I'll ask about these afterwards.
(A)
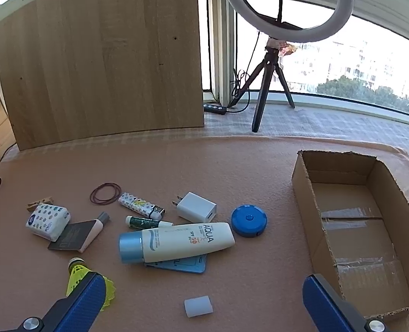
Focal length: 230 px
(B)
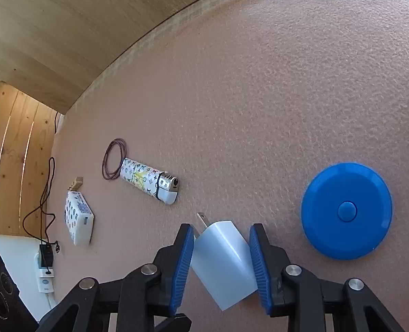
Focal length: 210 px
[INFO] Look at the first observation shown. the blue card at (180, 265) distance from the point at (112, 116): 394 mm
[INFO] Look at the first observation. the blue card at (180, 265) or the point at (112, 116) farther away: The point at (112, 116)
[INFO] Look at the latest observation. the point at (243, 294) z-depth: 97 mm
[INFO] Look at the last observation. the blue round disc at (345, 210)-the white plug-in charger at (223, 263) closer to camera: The blue round disc
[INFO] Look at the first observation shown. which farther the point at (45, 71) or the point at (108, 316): The point at (45, 71)
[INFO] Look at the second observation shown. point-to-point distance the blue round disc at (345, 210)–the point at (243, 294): 69 mm
